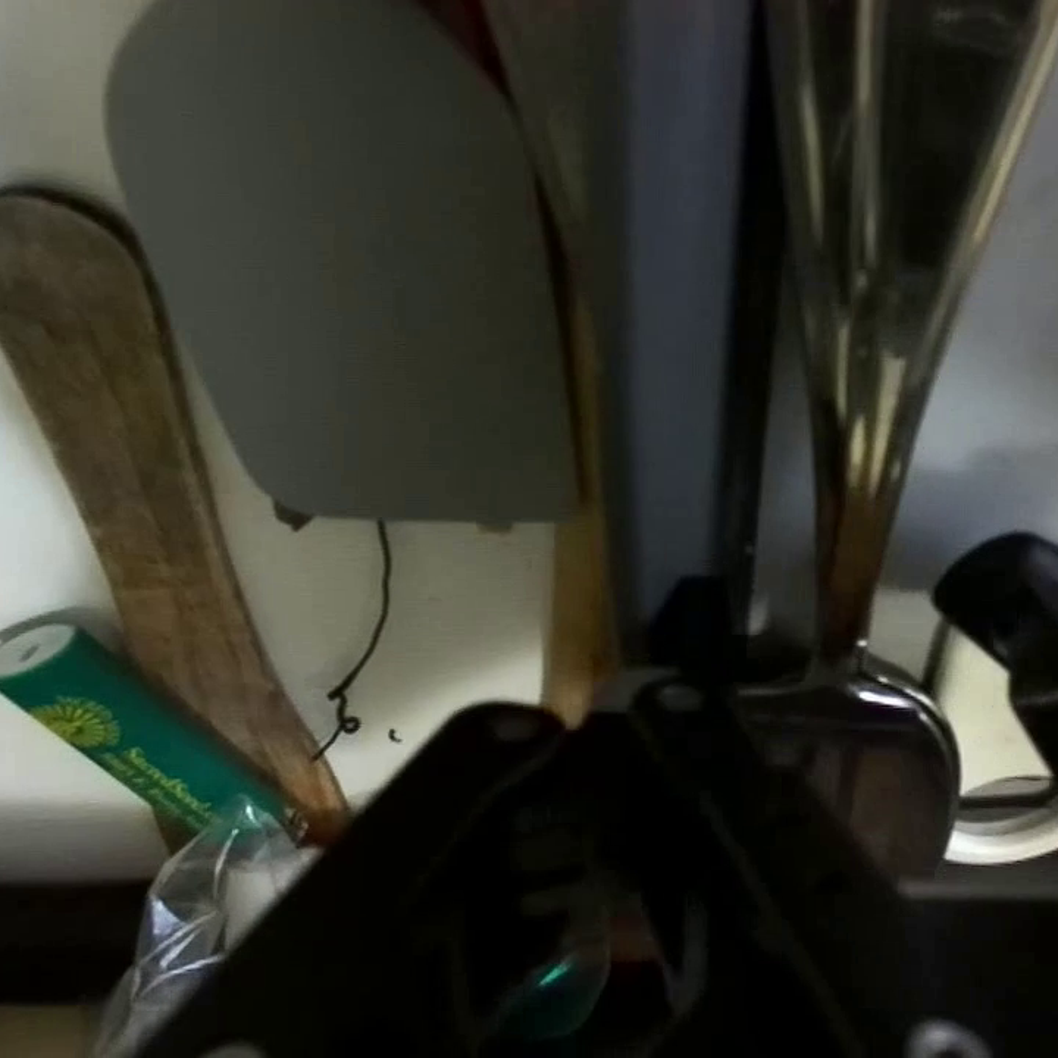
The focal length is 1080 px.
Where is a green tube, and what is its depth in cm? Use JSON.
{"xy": [66, 681], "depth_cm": 21.3}
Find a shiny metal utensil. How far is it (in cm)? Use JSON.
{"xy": [908, 78], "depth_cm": 11.5}
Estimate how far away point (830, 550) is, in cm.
17.3
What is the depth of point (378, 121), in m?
0.134
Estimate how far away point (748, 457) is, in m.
0.173
